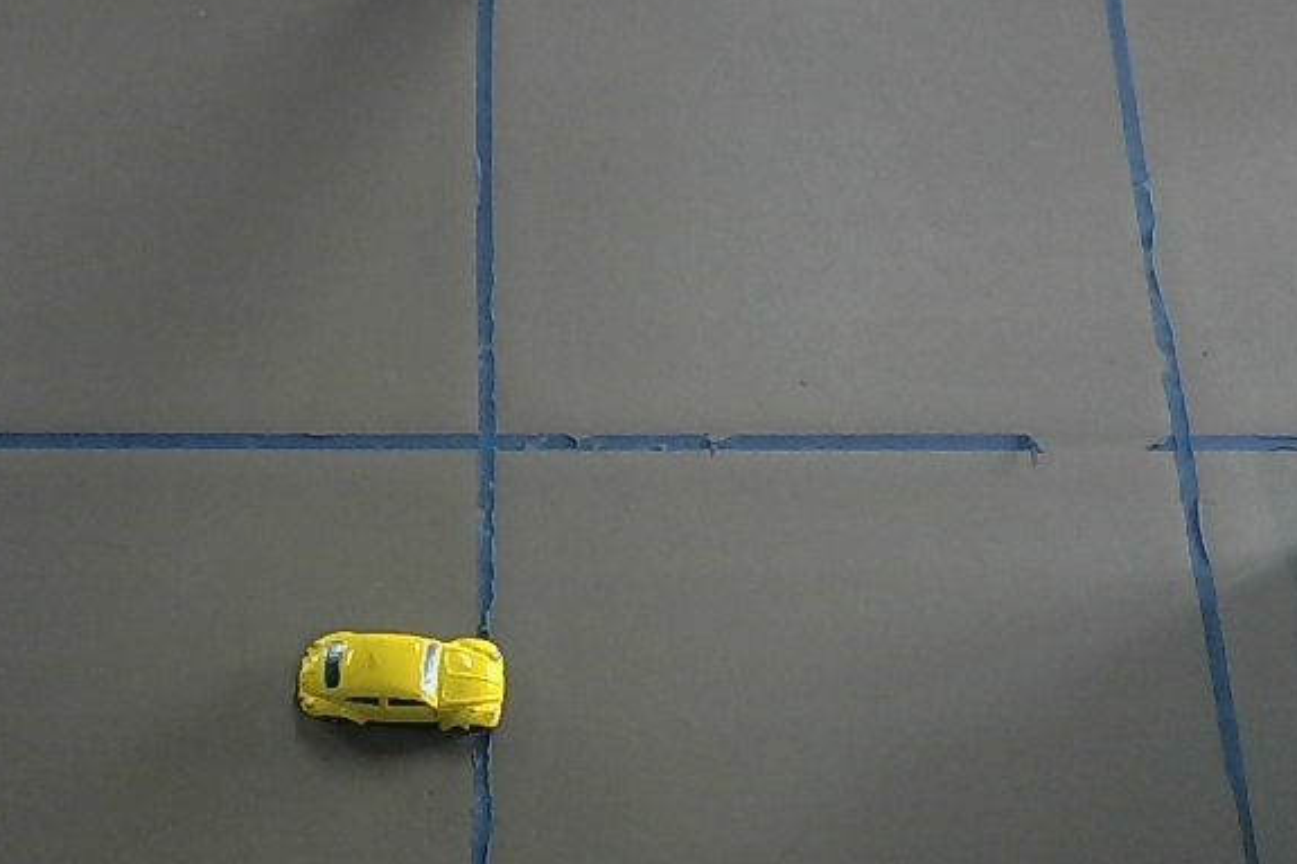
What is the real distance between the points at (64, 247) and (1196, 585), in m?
0.678
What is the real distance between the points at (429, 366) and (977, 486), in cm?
32.0
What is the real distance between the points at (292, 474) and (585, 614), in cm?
18.5
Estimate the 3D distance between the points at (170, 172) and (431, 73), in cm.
17.4
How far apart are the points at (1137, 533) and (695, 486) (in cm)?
24.9
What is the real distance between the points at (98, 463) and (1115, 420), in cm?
58.0
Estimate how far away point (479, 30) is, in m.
0.999
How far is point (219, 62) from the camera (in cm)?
98.7
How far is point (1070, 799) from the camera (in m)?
0.825
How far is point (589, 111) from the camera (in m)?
0.980
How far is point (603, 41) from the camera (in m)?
0.998
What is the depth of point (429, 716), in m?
0.831
